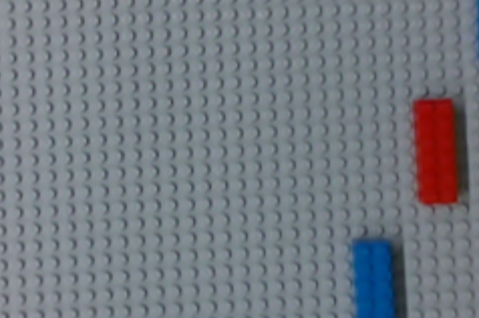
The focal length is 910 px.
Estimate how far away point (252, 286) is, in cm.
41.6
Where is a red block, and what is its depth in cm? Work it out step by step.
Pixel: (435, 113)
Edge pixels: (433, 99), (438, 203)
Size in pixels = √((438 − 433)² + (203 − 99)²) = 104 px
Physical size ≈ 4.7 cm
Distance from the camera = focal length × physical size ÷ size in pixels = 910 × 4.7 ÷ 104 = 41.1 cm
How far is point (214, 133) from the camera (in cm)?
41.7
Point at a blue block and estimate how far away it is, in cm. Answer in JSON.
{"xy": [373, 258], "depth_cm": 40.8}
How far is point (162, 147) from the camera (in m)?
0.42
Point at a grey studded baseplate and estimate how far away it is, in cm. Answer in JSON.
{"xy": [43, 168], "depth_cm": 41.5}
